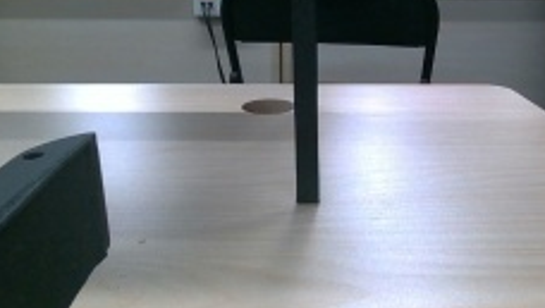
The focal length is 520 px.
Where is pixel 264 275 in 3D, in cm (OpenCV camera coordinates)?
(-0.3, 5.1, 22.6)

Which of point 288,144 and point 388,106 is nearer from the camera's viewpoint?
point 288,144

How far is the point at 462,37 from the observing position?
1.464m

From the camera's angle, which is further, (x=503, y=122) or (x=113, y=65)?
(x=113, y=65)

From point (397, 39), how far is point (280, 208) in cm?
79.6

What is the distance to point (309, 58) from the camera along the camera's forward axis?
0.252 m

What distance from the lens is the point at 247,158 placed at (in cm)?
35.0

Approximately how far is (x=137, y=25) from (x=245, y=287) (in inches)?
56.59

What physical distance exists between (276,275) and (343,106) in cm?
26.6

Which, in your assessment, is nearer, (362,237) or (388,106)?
(362,237)

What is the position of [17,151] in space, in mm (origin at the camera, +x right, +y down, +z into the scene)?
(-177, -2, 375)

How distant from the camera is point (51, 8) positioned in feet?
5.016

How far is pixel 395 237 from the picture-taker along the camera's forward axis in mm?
253

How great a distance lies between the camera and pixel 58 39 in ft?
5.112

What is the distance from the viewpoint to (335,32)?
3.305 feet

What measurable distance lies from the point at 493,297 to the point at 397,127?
215 mm

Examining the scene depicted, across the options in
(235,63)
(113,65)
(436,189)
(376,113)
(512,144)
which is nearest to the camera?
(436,189)

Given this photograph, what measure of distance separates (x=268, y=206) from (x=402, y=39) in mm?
797

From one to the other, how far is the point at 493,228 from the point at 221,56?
4.448 feet

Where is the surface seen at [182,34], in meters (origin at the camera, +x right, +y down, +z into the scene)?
(-0.263, -0.355, 1.537)

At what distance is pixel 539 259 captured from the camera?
233 millimetres

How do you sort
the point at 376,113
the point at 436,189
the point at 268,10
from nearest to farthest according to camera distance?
the point at 436,189
the point at 376,113
the point at 268,10

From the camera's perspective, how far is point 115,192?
306mm
